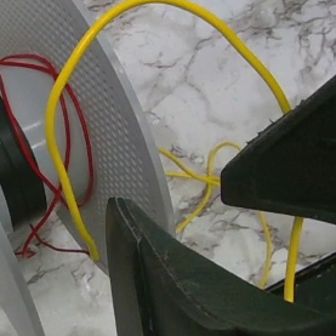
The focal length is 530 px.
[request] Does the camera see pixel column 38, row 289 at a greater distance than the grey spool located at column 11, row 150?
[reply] yes
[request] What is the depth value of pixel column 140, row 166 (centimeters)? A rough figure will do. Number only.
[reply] 20
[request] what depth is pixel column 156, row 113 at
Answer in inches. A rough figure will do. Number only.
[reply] 16
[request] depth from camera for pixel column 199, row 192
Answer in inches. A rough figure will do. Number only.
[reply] 17
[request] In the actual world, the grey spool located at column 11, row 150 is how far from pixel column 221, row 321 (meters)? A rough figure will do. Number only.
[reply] 0.18
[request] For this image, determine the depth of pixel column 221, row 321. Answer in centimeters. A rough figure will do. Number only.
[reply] 7
